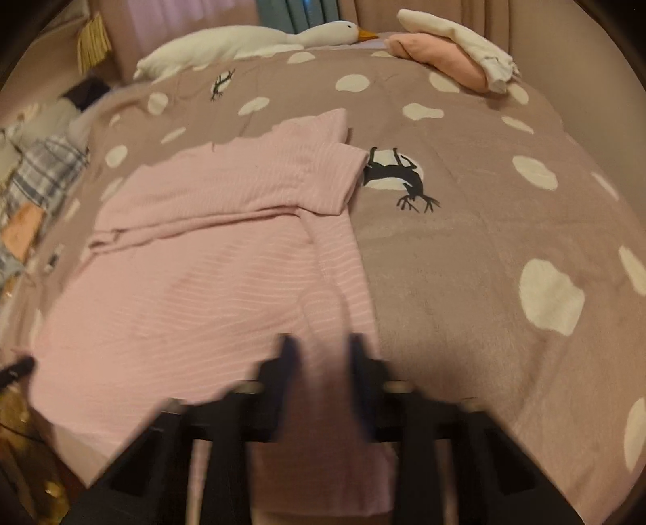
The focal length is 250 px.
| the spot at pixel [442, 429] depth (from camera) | 2.4 inches |
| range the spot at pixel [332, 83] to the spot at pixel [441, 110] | 8.9 inches |
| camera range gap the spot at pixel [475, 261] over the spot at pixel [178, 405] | 3.3 inches |
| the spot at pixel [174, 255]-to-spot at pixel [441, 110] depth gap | 4.1 inches |
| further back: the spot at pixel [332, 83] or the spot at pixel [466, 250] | the spot at pixel [332, 83] |
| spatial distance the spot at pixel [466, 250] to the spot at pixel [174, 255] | 9.2 inches |
